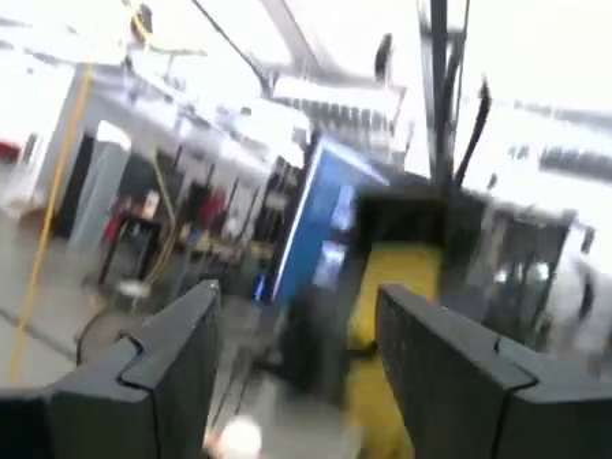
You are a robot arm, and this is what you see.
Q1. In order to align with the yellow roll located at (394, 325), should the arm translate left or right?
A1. Right.

